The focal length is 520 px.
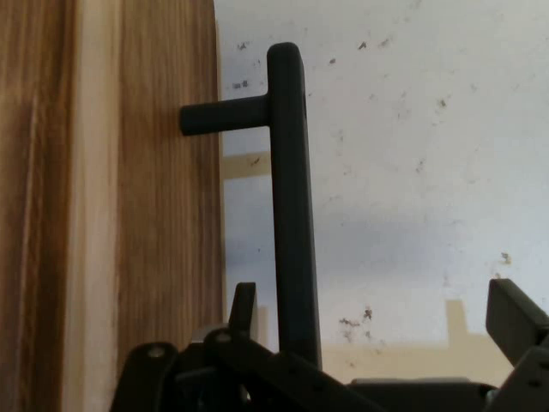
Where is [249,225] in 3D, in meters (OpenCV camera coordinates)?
(-0.014, 0.011, 0.287)

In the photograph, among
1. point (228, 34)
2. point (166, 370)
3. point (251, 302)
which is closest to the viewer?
point (166, 370)

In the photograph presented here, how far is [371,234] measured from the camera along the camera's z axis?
269mm

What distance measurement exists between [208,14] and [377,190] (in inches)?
5.44

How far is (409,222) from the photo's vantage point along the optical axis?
0.265 metres

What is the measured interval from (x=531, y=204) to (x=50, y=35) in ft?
0.723

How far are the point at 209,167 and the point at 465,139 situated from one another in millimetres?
132

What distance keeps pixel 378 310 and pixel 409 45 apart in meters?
0.145

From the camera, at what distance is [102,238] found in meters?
0.170

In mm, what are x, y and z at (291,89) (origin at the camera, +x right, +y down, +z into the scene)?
(7, -50, 222)

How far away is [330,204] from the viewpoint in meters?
0.278

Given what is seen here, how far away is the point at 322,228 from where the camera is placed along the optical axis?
276mm

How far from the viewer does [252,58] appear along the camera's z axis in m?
0.312

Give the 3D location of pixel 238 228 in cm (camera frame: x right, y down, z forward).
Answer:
(-2.0, 1.3, 28.8)

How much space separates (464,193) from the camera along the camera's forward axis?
0.858 feet

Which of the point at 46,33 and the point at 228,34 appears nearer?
the point at 46,33

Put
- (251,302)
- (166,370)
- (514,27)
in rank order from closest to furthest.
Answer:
1. (166,370)
2. (251,302)
3. (514,27)

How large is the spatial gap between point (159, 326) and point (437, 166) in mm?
161

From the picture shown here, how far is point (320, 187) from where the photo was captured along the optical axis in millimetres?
282

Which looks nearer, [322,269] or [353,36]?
[322,269]

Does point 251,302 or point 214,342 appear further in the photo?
point 251,302

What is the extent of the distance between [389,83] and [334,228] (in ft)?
0.282

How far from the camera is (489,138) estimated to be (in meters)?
0.265
